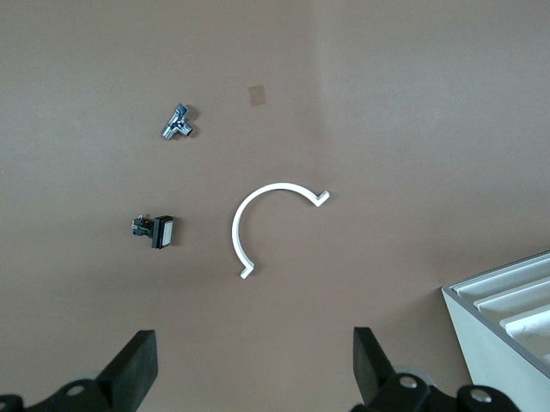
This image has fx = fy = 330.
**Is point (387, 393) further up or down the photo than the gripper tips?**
Down.

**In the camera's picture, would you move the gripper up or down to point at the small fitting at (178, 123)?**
Up.

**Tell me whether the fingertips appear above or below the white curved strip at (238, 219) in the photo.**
Below.

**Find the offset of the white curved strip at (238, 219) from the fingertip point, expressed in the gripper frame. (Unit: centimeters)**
5.4 cm to the left, 1.4 cm up, 37.8 cm forward.

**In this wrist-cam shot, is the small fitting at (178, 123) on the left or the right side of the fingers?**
Left.

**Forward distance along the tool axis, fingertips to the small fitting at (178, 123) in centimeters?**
36.7 cm.

